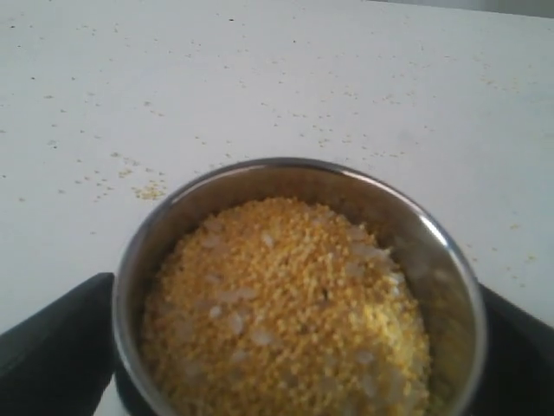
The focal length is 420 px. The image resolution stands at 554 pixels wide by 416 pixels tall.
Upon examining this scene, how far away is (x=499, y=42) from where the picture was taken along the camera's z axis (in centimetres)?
36.6

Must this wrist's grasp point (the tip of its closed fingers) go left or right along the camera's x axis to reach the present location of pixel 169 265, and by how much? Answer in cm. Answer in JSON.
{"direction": "left", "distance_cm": 2.5}

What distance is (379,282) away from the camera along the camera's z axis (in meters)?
0.10

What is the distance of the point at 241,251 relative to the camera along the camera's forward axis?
95 millimetres

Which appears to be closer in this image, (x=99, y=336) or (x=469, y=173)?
(x=99, y=336)

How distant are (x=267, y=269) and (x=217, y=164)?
137 mm

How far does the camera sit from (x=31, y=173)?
209 millimetres

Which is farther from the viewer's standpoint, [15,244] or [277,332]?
[15,244]

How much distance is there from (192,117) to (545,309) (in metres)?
0.20

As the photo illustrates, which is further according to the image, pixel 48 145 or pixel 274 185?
pixel 48 145

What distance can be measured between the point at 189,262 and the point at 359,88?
231mm

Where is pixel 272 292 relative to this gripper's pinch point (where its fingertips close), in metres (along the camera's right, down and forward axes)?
(-0.002, -0.011, -0.032)

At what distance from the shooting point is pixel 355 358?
0.08 meters

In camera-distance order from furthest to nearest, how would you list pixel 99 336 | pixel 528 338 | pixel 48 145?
pixel 48 145
pixel 99 336
pixel 528 338

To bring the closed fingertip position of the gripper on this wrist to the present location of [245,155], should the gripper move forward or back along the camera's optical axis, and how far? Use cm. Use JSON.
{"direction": "forward", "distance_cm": 11.0}

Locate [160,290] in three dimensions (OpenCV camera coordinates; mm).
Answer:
(-24, 21, 88)

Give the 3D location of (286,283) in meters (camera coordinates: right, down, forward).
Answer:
(0.002, 0.020, 0.089)

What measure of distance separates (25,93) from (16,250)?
0.430 feet

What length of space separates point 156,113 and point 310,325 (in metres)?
0.20

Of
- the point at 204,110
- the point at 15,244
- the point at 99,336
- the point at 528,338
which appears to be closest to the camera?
the point at 528,338

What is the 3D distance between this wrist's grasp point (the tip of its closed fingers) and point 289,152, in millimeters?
127

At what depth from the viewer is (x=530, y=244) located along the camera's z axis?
200mm

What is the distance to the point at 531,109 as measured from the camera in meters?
0.29

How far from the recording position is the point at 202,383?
0.07 m

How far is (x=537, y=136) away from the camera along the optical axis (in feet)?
0.87

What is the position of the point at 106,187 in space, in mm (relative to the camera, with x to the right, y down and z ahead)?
(-81, -1, 206)

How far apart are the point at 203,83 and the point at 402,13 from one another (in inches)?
8.73
